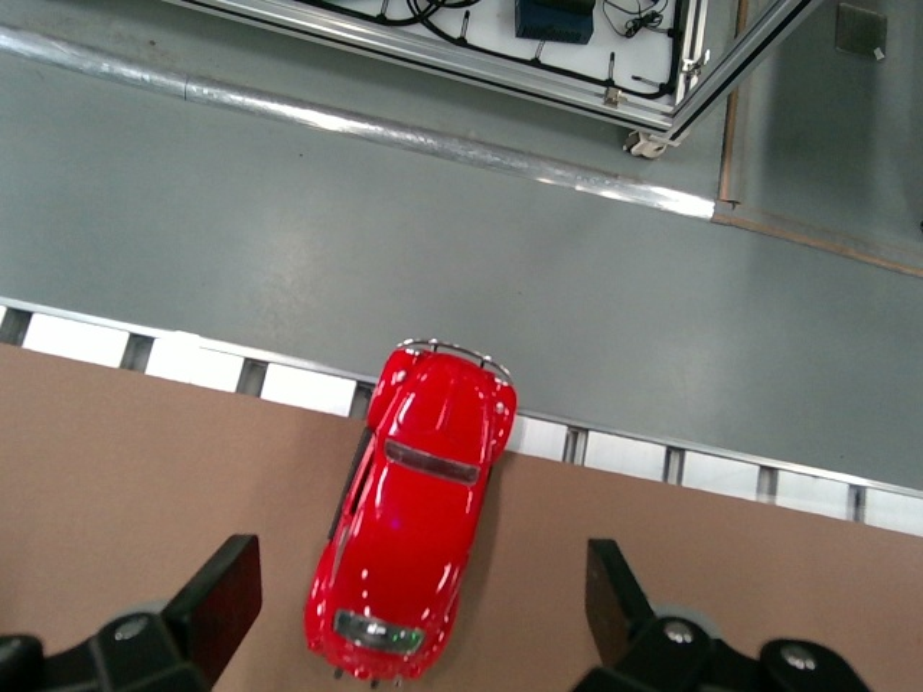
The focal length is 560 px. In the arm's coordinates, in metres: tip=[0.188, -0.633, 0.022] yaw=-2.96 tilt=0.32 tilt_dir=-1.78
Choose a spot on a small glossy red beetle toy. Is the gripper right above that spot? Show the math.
Small glossy red beetle toy: at (416, 512)
Going straight down, the gripper lands at: (428, 551)
Gap right in the picture ~ -0.004 m
Gap up in the picture ~ 0.012 m
Picture right, in the arm's axes = (cos(yaw), sin(yaw)) = (cos(-2.96), sin(-2.96)) = (-0.984, -0.181)
Picture up, in the arm's axes = (-sin(yaw), cos(yaw)) = (0.181, -0.984)
Move = gap right * picture right + gap up * picture up = -0.004 * (-0.984, -0.181) + 0.012 * (0.181, -0.984) = (0.006, -0.011) m
New position = tip + move = (0.188, -0.633) + (0.006, -0.011) = (0.194, -0.644) m
Distance to move = sqrt(0.006**2 + (-0.011)**2) = 0.013 m
Lined up (within 0.02 m)? 0.013 < 0.02, so yes
